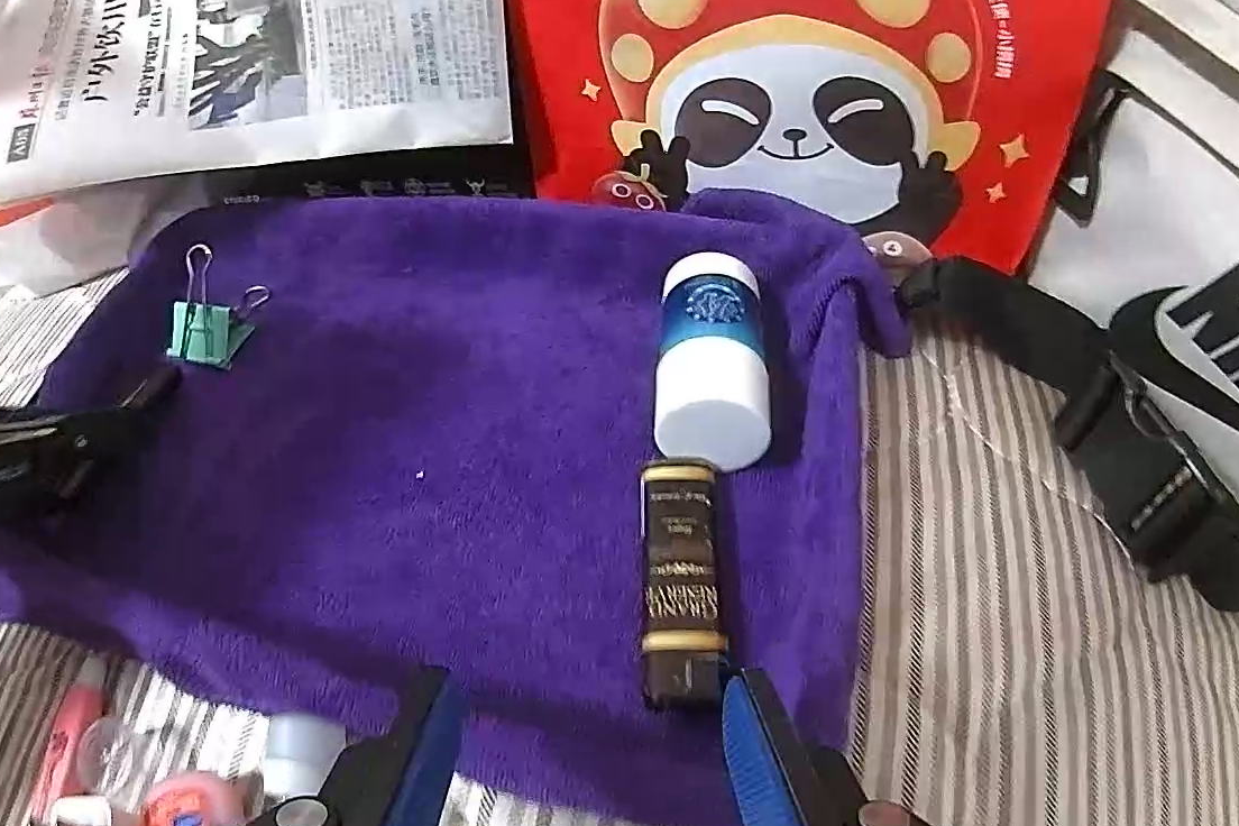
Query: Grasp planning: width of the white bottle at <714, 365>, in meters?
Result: Roughly 0.035 m.
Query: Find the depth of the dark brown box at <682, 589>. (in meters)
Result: Roughly 0.190 m.
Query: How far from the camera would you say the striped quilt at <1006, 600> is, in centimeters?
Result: Roughly 19.4 cm.
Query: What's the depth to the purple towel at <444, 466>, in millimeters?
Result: Roughly 232 mm.
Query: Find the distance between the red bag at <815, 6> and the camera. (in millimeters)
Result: Roughly 188 mm.
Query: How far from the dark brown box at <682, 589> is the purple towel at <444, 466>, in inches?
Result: Roughly 3.7 in.
